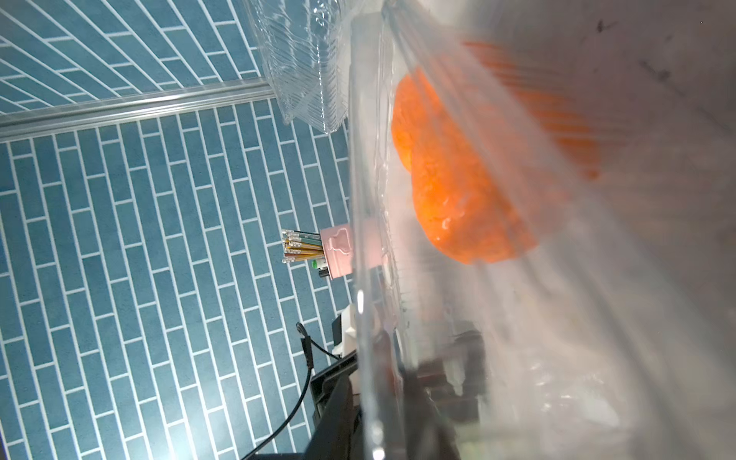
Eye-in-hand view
checking depth order, the point at x=668, y=211 or the point at x=107, y=166 nearer the camera?

The point at x=668, y=211.

Are the camera and the point at x=141, y=165 separated by more than 30 cm?

Yep.

Estimate the real-world distance between the point at x=126, y=324 and the point at x=141, y=165. A rough figure will do.

33 cm.

what is distance of the point at x=155, y=398 to the camera
A rough figure will do.

56 cm.

